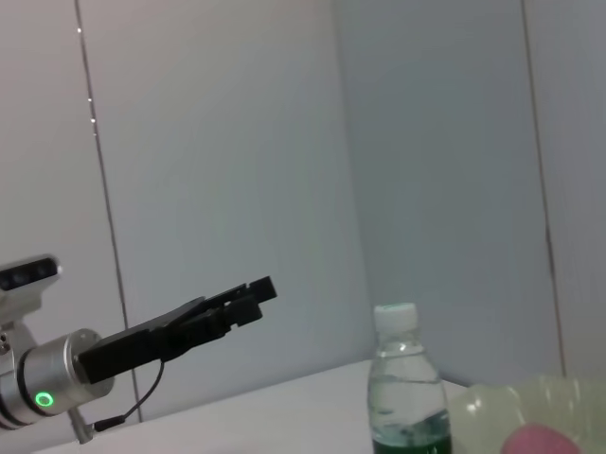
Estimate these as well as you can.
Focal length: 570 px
- i need the depth for the spot at pixel (x=146, y=201)
- 32.0 inches.
- Can you estimate how far the spot at pixel (x=87, y=216) is from the spot at pixel (x=102, y=164)?
- 2.9 inches.
- How far away from the viewer does the spot at pixel (x=543, y=52) sit?
- 22.3 inches.
